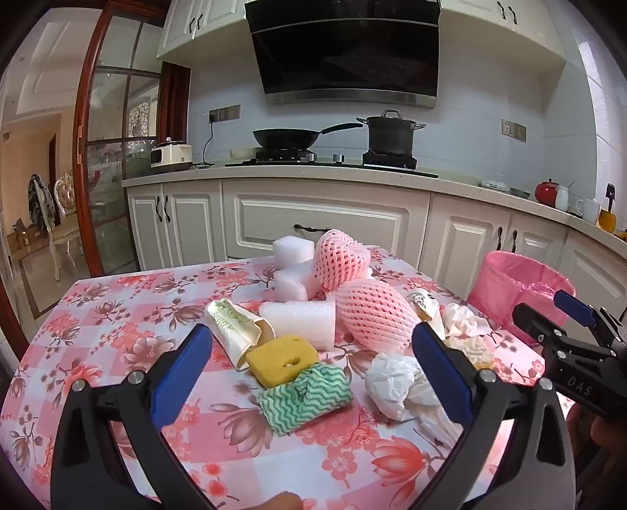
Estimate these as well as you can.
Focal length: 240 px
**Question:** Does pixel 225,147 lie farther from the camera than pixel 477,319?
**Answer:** Yes.

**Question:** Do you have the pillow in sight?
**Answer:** No.

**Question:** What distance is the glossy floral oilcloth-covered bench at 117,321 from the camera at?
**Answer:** About 28.5 centimeters.

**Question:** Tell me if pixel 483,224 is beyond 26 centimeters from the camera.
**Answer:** Yes.

